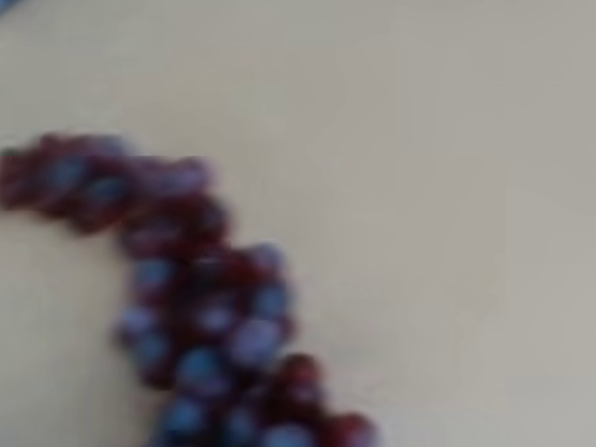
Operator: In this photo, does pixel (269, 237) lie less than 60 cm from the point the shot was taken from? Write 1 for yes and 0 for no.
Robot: 1
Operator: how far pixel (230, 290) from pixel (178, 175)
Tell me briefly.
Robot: About 6 cm.
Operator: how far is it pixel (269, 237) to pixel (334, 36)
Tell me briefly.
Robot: Around 13 cm, point to point.
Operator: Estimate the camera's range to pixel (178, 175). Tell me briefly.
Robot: Around 42 cm.
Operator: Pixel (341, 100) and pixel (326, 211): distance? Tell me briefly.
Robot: Close to 7 cm.
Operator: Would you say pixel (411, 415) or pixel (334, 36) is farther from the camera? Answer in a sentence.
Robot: Pixel (334, 36), it's more distant.
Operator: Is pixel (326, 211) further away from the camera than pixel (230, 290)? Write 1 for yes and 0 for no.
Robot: 1
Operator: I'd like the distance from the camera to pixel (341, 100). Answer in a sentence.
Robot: The depth is 51 cm.
